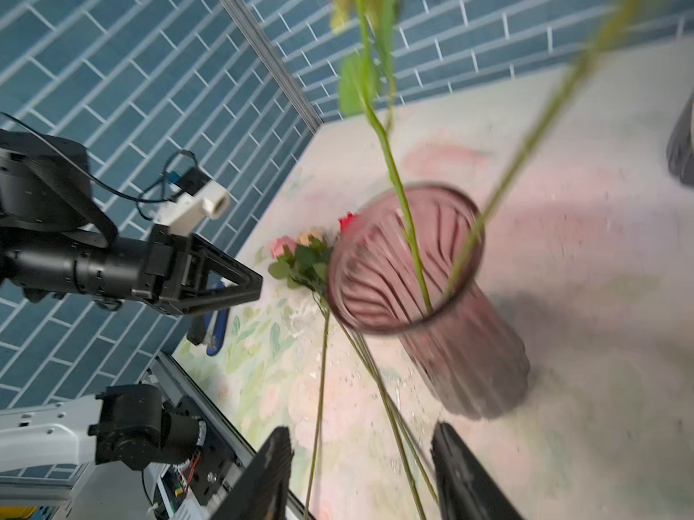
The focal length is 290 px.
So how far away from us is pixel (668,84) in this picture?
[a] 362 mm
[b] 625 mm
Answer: a
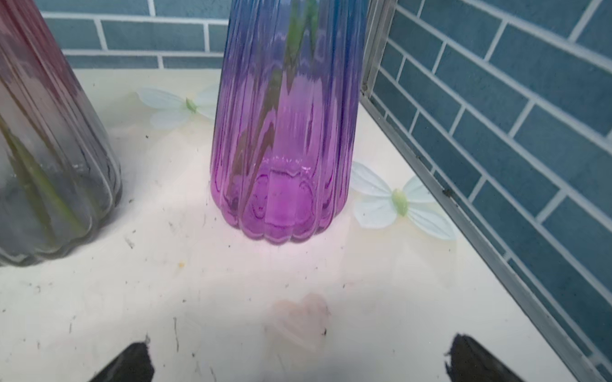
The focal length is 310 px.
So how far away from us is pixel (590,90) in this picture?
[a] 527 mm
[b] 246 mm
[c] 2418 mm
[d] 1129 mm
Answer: b
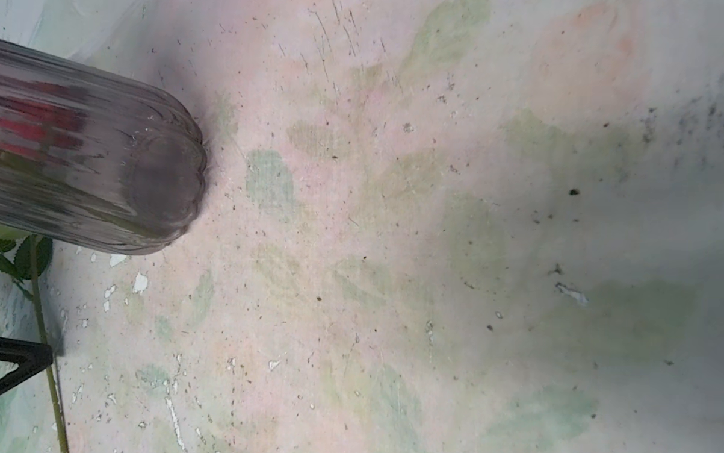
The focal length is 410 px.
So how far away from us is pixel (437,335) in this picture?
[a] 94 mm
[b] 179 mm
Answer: b
